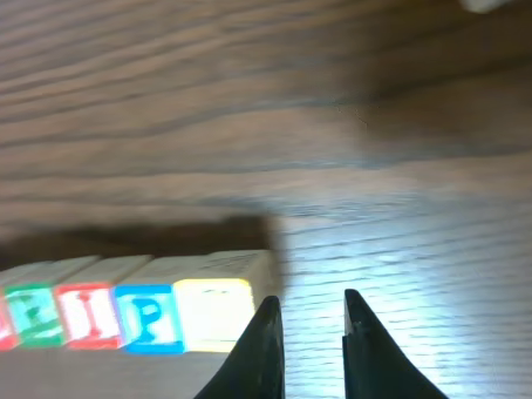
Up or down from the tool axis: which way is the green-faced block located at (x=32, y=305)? It's down.
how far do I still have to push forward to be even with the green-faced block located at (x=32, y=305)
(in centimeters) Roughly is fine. It's 6 centimeters.
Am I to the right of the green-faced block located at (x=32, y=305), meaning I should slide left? yes
